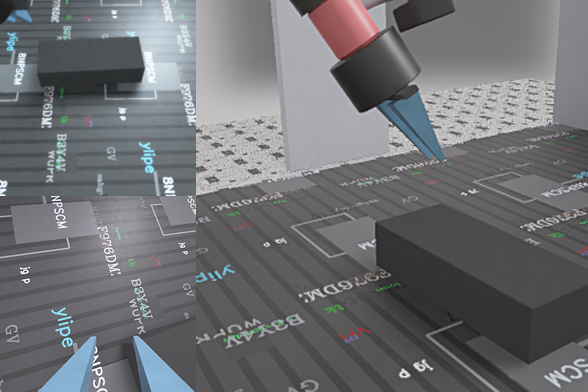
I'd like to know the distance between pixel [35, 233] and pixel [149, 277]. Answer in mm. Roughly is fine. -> 181 millimeters
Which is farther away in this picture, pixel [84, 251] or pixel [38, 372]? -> Pixel [84, 251]
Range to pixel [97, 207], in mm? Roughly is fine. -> 257 millimeters
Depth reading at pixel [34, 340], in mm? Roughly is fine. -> 193 millimeters
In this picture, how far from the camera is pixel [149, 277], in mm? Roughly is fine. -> 230 millimeters
